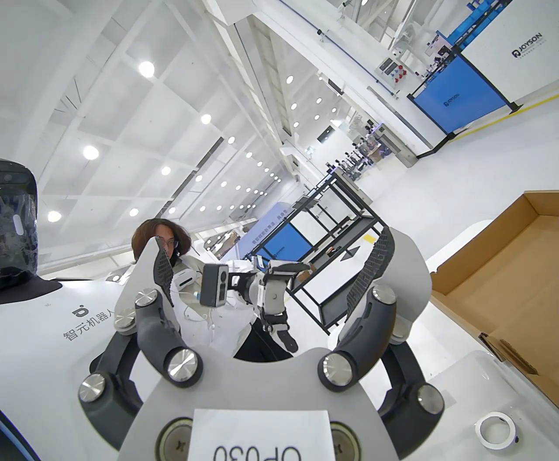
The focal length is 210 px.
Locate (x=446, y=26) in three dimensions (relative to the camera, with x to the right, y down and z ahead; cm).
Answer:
(295.0, -350.6, 299.9)

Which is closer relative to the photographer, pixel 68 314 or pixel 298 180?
pixel 68 314

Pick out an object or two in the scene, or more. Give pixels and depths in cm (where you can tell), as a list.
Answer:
- brown cardboard box (493, 279): 41.3 cm
- small white ring (495, 430)

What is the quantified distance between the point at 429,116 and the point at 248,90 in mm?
3463

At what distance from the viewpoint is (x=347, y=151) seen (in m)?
5.027

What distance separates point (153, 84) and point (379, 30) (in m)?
4.532

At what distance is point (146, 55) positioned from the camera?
2.556 meters

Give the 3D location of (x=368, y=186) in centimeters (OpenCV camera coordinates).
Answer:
(218.5, -106.3, 459.1)

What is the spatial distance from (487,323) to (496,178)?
2.281 m

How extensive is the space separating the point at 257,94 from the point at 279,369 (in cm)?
493.2

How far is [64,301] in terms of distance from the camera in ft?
1.035

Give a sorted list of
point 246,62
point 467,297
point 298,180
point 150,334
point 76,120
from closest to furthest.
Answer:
point 150,334 < point 467,297 < point 76,120 < point 246,62 < point 298,180

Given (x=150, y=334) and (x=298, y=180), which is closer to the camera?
(x=150, y=334)

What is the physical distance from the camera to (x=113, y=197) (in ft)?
12.192

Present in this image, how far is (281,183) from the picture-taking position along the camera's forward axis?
5806mm

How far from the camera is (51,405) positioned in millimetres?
222

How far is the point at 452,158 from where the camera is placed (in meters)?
2.819

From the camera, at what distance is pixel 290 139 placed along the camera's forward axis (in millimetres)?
5632
